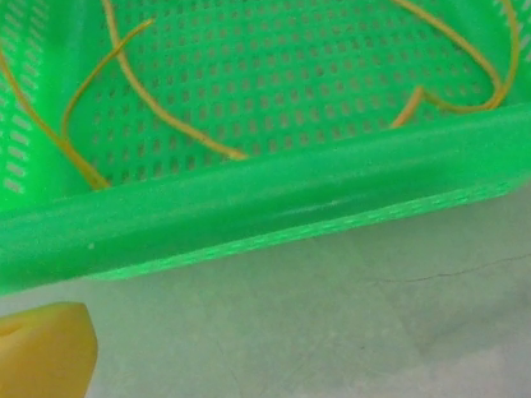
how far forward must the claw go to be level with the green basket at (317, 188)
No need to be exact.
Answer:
1 cm in the pointing direction.
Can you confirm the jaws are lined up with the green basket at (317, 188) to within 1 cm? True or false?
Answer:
false
